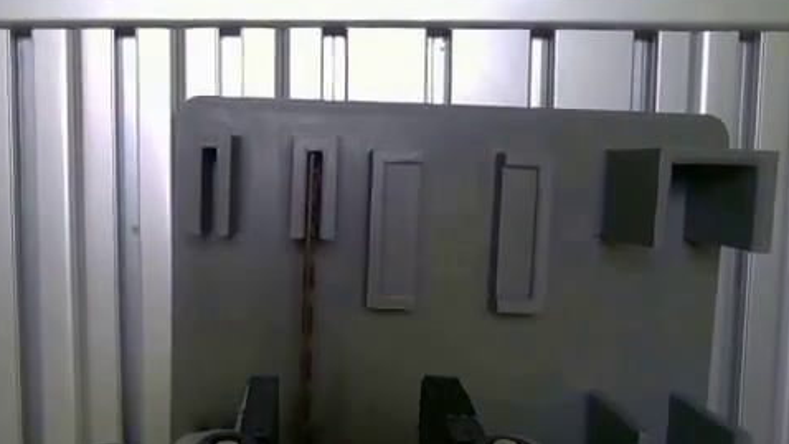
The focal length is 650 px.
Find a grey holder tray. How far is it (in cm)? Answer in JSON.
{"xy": [524, 255], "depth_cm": 23.7}
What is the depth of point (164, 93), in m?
0.25
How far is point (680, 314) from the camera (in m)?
0.25
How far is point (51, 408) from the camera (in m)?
0.26
